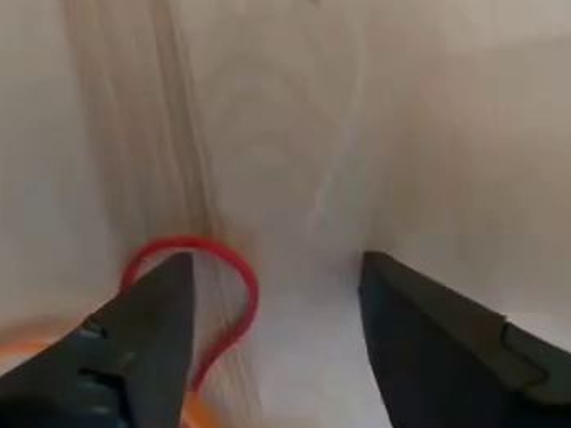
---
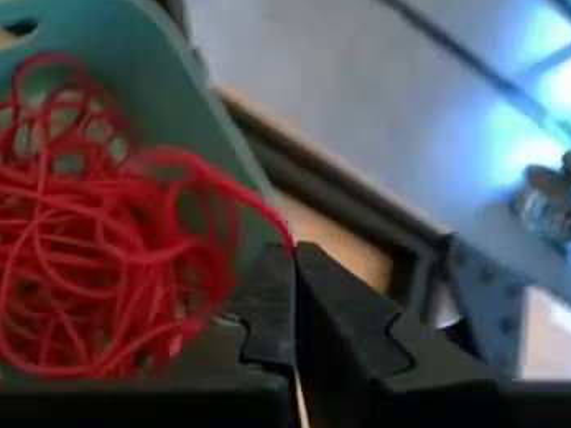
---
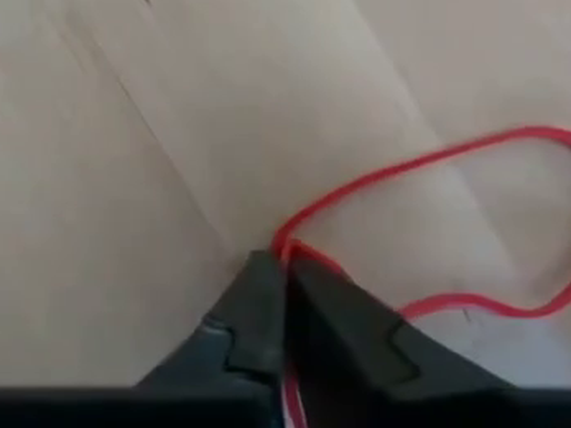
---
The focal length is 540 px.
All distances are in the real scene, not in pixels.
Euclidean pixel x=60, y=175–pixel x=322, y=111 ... 5 centimetres
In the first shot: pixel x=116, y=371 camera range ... 6 centimetres
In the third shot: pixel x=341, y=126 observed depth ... 9 centimetres
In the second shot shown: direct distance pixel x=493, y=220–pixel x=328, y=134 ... 63 centimetres
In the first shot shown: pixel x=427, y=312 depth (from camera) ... 8 centimetres
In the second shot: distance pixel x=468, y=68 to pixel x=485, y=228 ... 55 centimetres
